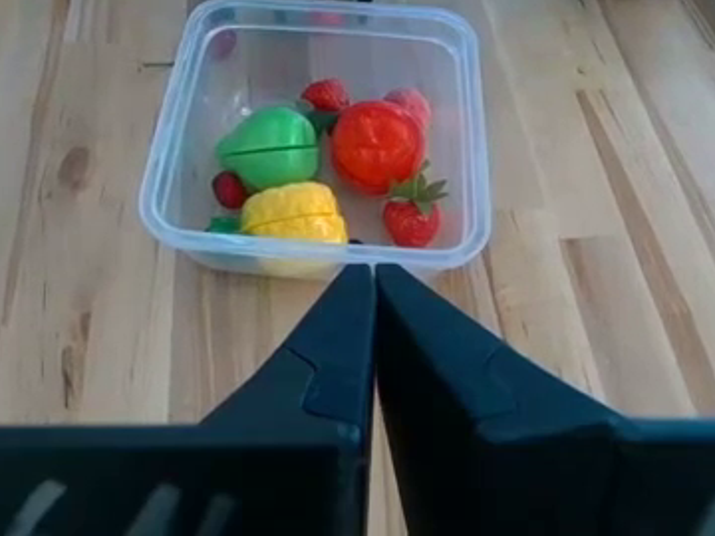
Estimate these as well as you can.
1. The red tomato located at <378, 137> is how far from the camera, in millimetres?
It's 364 millimetres away.
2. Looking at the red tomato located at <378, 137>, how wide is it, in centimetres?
Around 5.3 centimetres, I'd say.
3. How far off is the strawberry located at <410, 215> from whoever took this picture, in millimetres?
The depth is 361 millimetres.
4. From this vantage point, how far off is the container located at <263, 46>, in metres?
0.406 metres from the camera.
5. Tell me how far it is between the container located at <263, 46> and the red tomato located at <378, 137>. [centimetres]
My estimate is 10.0 centimetres.
